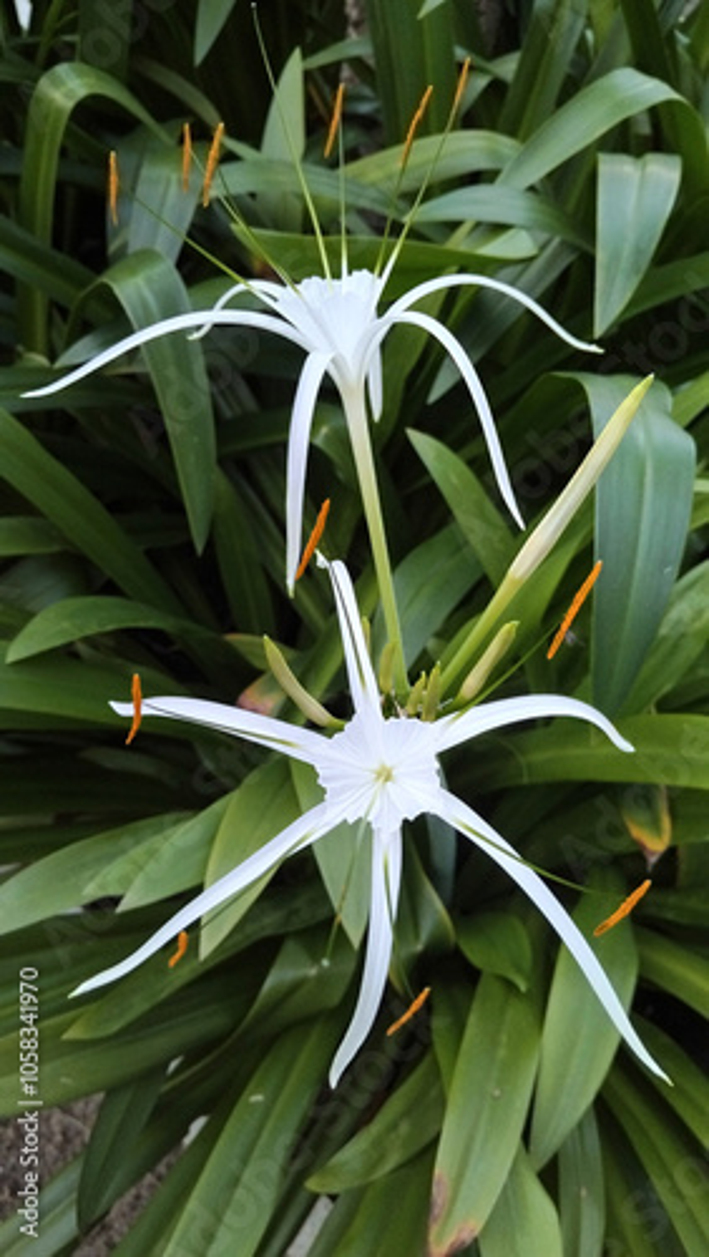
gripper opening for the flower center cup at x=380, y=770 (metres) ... 0.04
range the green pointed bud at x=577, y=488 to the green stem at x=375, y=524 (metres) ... 0.07
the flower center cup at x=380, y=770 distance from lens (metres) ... 0.61
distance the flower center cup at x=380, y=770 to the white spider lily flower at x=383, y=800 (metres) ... 0.01
